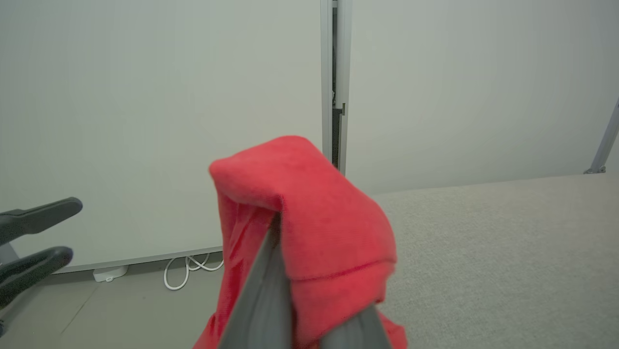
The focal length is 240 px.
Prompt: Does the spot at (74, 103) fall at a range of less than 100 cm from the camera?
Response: Yes

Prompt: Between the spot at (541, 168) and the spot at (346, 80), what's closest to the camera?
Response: The spot at (346, 80).

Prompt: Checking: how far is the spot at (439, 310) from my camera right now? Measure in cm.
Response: I'd say 24.5 cm.

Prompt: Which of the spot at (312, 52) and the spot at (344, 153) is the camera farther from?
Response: The spot at (344, 153) is further away.

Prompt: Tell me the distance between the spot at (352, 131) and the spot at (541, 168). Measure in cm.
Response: About 77.8 cm.

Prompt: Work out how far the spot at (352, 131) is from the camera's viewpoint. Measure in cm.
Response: Estimated at 70.4 cm.

